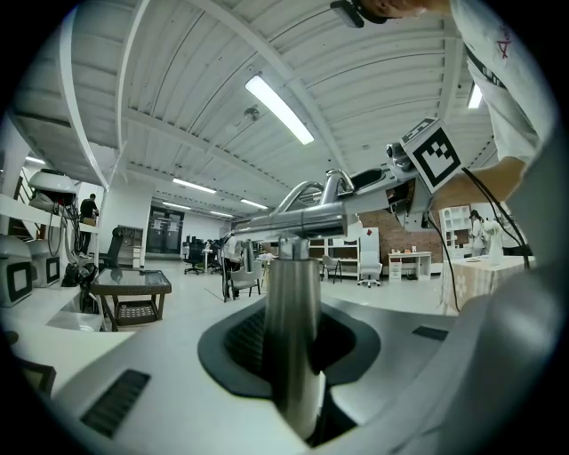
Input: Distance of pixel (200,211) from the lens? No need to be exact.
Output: About 448 centimetres from the camera.
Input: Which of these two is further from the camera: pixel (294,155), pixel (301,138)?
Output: The farther one is pixel (294,155).
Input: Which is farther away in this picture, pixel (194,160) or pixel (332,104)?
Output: The farther one is pixel (194,160).
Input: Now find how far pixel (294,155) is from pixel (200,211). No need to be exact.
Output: Approximately 389 centimetres.
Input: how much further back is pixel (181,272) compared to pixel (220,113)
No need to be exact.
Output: Estimated 201 centimetres.
